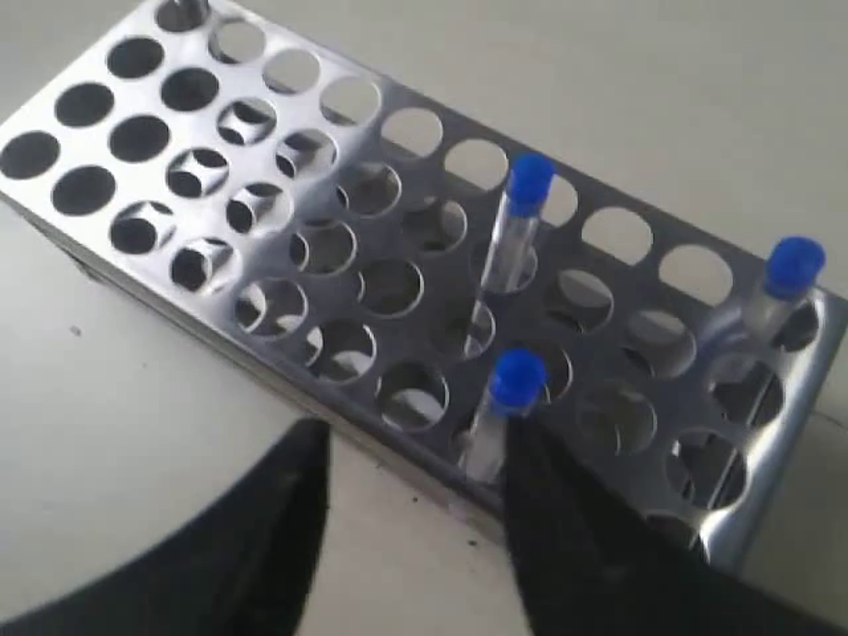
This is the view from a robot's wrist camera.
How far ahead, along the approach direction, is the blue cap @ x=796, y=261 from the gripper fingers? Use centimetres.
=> Approx. 5.3 centimetres
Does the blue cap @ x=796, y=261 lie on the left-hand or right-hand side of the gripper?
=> Right
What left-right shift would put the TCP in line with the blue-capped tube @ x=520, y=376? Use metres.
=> Right 0.024 metres
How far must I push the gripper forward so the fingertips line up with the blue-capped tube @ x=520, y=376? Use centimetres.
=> Approx. 3.4 centimetres
